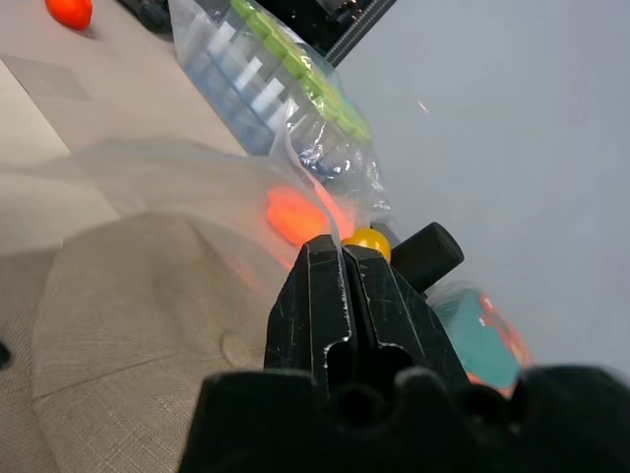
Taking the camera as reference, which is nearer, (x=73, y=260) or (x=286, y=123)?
(x=73, y=260)

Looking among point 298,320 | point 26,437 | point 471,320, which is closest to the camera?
point 298,320

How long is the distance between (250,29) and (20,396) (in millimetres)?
454

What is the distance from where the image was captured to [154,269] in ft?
0.74

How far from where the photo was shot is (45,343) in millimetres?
160

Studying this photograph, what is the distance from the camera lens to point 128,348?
7.00 inches

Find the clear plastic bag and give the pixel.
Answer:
[197, 172]

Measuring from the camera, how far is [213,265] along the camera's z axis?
26.7cm

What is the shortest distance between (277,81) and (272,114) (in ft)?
0.13

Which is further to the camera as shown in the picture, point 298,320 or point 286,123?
point 286,123

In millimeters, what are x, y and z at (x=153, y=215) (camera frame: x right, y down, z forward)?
(-109, -14, 267)

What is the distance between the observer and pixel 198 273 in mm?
249

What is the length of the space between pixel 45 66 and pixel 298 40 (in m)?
0.31

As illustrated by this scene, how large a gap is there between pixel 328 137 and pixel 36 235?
1.073 feet

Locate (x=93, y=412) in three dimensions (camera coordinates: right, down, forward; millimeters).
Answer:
(-86, 70, 151)

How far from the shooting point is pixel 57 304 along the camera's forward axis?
17.4 cm

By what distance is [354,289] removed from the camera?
0.242 feet

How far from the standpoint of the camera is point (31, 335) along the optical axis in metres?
0.16
